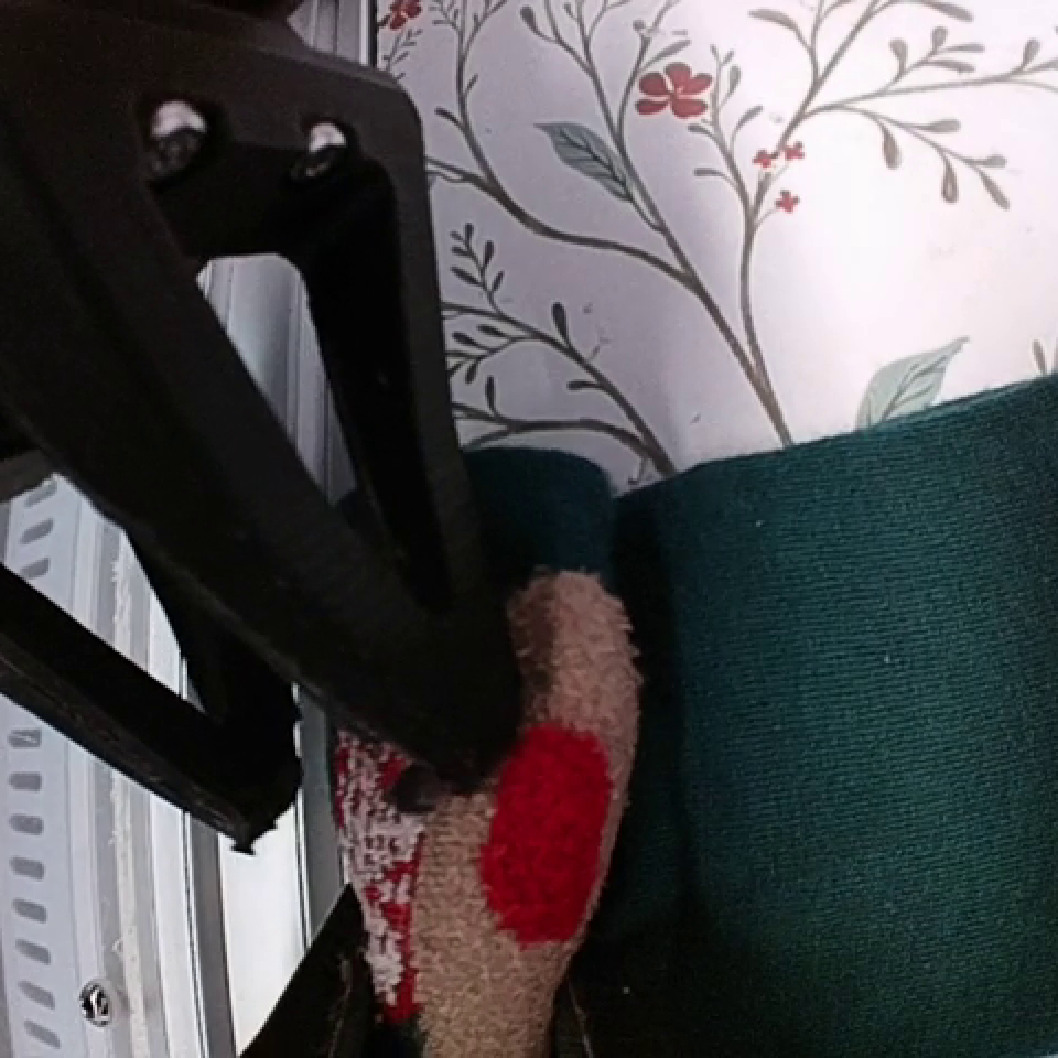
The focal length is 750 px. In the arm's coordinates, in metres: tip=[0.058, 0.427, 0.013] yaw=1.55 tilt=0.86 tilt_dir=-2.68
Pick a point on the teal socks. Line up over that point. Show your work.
Teal socks: pixel (887, 730)
Going straight down, the gripper lands at: (459, 907)
Error right in the image ≈ 0.057 m
Error up in the image ≈ 0.021 m
Image right, in the arm's axes = (cos(yaw), sin(yaw)) = (cos(1.55), sin(1.55)) = (0.021, 1.000)
Image up, in the arm's axes = (-sin(yaw), cos(yaw)) = (-1.000, 0.021)
Move = error right × image right + error up × image up = 0.057 × (0.021, 1.000) + 0.021 × (-1.000, 0.021) = (-0.020, 0.057) m
Target = tip + move = (0.058, 0.427) + (-0.020, 0.057) = (0.038, 0.484) m
Distance to move = √((-0.020)² + 0.057²) = 0.060 m
Lined up to begin with (within 0.02 m)? 0.060 ≥ 0.02, so no
